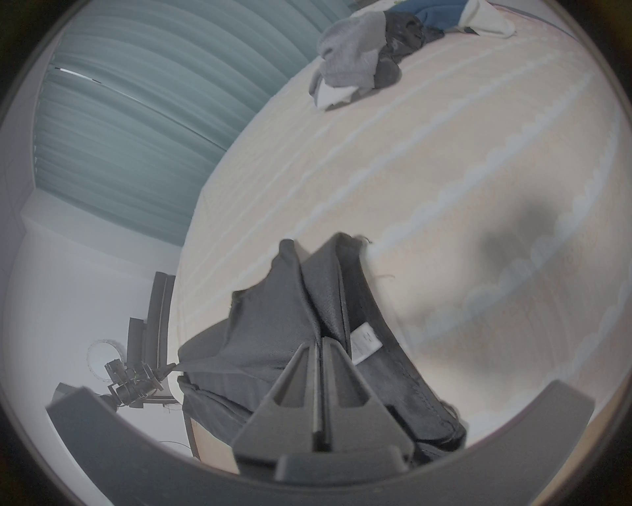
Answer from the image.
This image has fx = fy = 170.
checking depth order, point column 214, row 143 or point column 251, row 149 nearer the camera? point column 251, row 149
In the actual world, point column 391, row 129 is how far from point column 214, row 143? [cm] 166.2 centimetres
Relative to the camera, is point column 391, row 129 farther off than point column 387, row 364? yes
If I drew a straight line from point column 346, row 150 to point column 361, row 264, how long would it be? [cm] 15.7 centimetres
is the camera less than 270 centimetres away from point column 176, row 155 yes
Between point column 361, row 264 and point column 346, row 150, which is nearer the lens? point column 361, row 264
